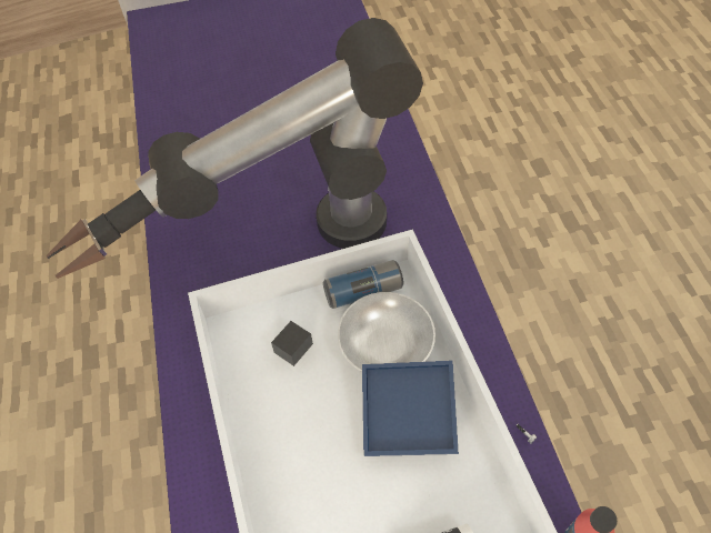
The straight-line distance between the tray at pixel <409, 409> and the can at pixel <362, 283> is 0.234 m.
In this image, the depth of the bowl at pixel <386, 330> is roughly 1.151 m.
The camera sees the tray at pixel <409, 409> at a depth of 1.033 m.
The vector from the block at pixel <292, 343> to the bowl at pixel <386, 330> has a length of 0.162 m.
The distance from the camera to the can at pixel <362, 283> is 1.152 m.
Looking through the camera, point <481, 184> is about 2.310 m away.
